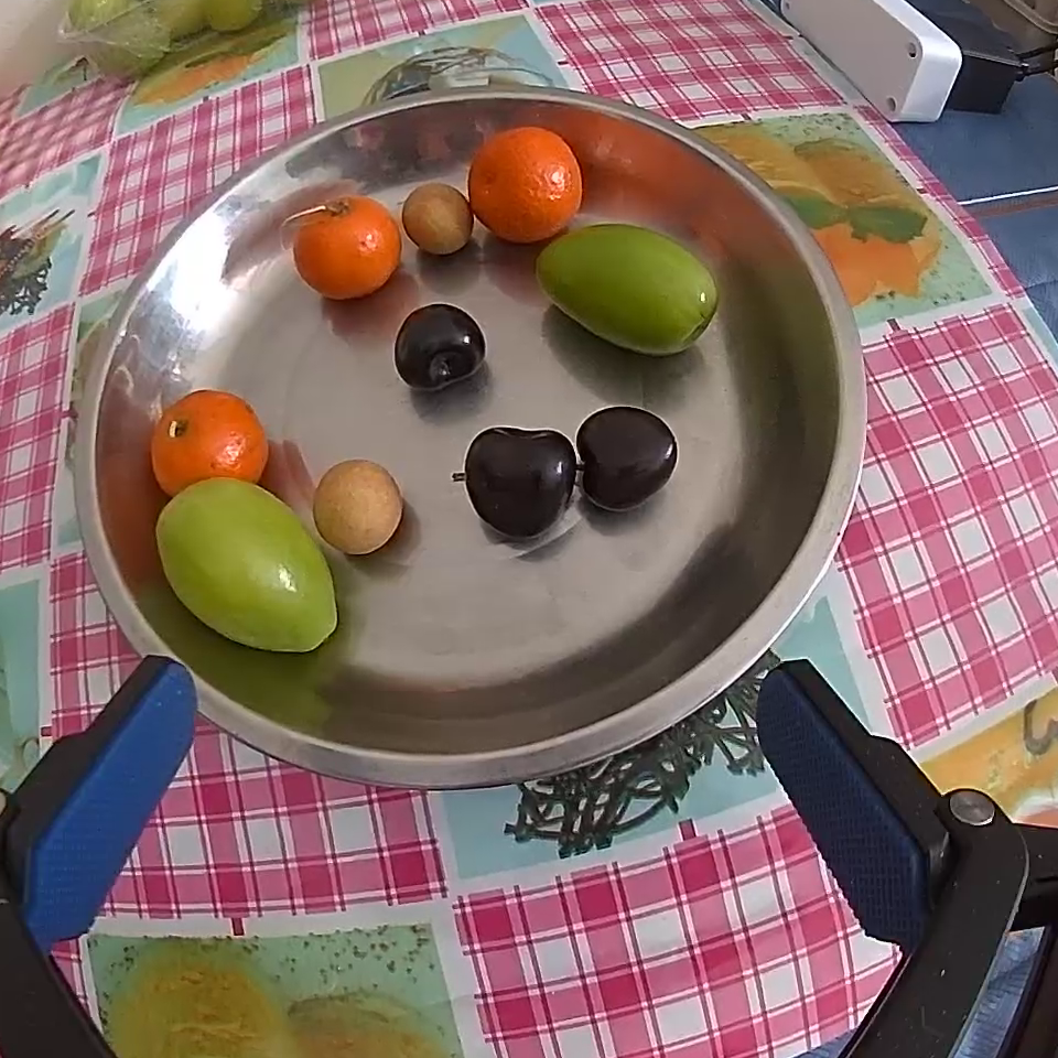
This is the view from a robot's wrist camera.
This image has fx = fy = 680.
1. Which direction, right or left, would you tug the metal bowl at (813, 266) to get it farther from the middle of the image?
Right.
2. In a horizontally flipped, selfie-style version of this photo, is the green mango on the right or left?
Right.
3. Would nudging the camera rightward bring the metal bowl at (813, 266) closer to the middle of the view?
Yes.
